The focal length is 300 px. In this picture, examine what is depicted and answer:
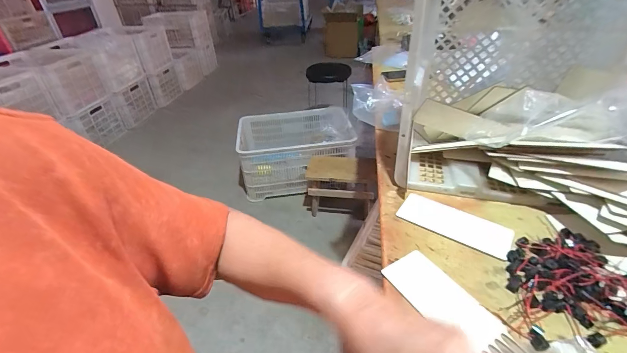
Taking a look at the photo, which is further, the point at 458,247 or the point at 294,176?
the point at 294,176

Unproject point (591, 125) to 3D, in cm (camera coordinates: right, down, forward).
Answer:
(44.9, -8.3, 50.2)

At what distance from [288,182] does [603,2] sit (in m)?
1.306

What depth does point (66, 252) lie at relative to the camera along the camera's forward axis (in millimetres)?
185

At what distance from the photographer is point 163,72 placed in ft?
8.038

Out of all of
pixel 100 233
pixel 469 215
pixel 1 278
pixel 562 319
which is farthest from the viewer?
pixel 469 215

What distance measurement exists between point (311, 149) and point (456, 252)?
3.641 ft

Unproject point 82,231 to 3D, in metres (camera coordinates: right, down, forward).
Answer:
(-0.156, 0.037, 0.201)

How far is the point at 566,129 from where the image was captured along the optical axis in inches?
19.77

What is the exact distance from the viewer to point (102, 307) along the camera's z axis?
0.648 ft

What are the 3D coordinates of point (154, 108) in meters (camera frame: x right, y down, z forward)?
(-1.339, -0.572, 2.497)

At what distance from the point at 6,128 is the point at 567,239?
1.920ft

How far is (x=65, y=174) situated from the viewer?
0.187 meters

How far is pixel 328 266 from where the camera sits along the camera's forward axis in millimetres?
280

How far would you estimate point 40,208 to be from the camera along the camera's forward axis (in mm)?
176

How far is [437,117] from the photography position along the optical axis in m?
0.553

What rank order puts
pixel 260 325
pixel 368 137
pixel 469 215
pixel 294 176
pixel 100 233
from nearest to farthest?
1. pixel 100 233
2. pixel 469 215
3. pixel 260 325
4. pixel 294 176
5. pixel 368 137

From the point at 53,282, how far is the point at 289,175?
1.417 metres

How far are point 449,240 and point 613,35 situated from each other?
0.414 metres

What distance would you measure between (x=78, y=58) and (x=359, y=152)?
2009 millimetres

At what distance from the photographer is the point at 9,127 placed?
0.169 m

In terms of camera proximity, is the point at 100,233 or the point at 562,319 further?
the point at 562,319

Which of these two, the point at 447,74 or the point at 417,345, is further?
the point at 447,74
